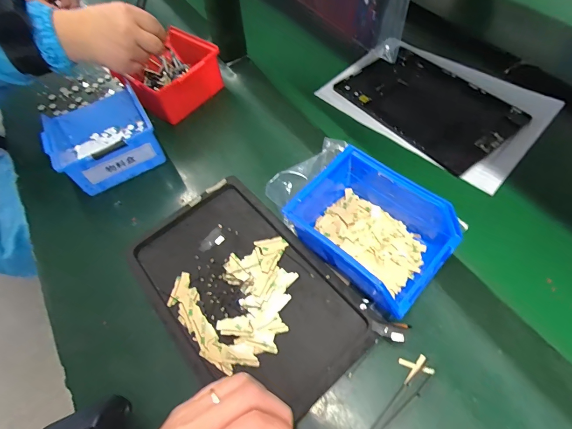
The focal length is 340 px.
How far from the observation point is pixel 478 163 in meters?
0.437

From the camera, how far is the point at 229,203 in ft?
1.349

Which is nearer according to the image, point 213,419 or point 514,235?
point 213,419

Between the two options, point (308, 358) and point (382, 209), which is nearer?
point (308, 358)

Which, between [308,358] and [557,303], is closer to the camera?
[308,358]

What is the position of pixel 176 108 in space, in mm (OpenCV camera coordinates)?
(-168, -162, 515)

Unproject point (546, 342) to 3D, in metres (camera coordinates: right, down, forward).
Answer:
(0.240, 0.118, 0.311)

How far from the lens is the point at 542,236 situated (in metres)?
0.381

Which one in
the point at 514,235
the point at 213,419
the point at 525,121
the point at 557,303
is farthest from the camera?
the point at 525,121

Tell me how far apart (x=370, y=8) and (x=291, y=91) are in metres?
0.269

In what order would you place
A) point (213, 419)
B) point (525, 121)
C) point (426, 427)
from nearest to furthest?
point (213, 419)
point (426, 427)
point (525, 121)

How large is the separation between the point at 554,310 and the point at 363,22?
1.085 feet

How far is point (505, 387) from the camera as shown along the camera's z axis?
29.2 cm

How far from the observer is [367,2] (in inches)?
11.27

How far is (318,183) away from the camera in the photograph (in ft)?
1.106

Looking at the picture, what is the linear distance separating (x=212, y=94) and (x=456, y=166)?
388 millimetres

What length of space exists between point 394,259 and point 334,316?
8.6 cm

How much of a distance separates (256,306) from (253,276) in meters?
0.031

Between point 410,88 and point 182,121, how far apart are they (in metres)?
0.363

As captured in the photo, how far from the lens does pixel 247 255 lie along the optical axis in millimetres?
365

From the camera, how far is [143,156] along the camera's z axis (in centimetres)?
47.7

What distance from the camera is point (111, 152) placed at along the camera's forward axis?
0.430 m

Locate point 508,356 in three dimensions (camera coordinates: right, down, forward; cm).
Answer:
(20.2, 12.9, 30.7)
